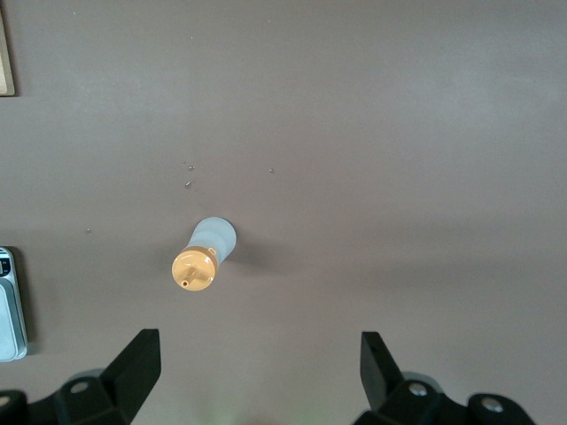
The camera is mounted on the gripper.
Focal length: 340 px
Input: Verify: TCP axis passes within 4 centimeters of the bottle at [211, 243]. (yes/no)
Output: no
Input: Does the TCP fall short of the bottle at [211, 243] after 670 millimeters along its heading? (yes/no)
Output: no
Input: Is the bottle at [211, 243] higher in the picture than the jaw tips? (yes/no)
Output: yes
